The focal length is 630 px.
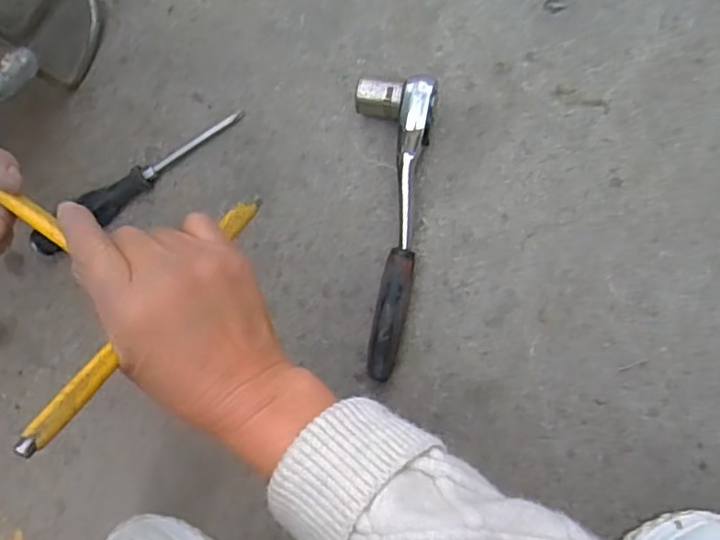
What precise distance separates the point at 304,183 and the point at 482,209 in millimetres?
151

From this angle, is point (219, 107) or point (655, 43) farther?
point (219, 107)

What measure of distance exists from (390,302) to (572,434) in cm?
18.9

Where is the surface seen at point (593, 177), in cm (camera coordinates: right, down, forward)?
(18.8, -7.4, 50.9)

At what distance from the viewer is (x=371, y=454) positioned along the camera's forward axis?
0.967 feet

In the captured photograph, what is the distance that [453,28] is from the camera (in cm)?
50.9

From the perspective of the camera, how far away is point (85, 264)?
312 millimetres

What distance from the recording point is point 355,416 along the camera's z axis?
0.312m

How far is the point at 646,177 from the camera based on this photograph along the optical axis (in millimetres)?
505

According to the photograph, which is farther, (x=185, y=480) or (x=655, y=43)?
(x=185, y=480)

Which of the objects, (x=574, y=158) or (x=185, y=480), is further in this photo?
(x=185, y=480)

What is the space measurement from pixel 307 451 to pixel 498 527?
3.59 inches

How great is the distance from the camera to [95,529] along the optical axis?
569 millimetres

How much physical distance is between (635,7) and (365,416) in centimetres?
39.1

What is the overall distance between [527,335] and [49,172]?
440mm

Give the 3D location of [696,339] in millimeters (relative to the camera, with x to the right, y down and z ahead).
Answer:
(275, 57, 517)

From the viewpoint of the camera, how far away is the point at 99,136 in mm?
559

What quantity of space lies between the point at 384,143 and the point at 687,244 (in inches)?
10.10

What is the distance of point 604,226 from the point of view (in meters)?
0.510

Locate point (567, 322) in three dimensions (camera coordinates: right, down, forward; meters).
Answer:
(0.169, 0.043, 0.516)

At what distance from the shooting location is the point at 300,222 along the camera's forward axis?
54.3cm
